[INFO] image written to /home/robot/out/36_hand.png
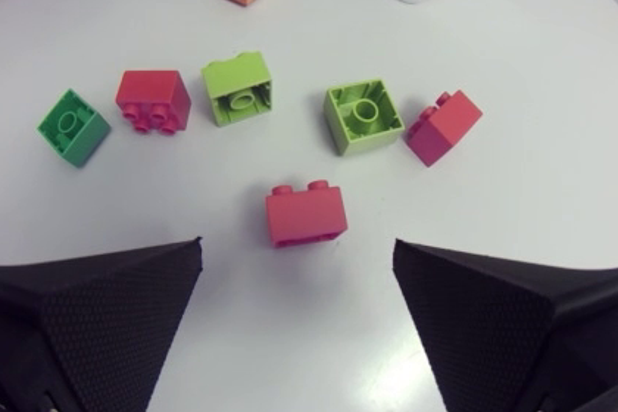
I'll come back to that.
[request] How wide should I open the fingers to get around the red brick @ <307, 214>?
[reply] 2.2 cm.
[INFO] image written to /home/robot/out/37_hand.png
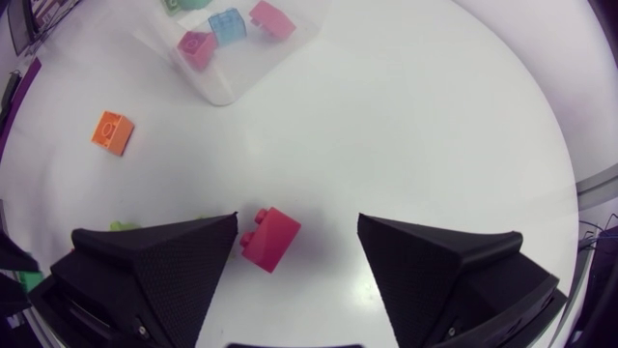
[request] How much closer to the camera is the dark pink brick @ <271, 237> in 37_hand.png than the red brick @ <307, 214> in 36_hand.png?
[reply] 2.5 cm.
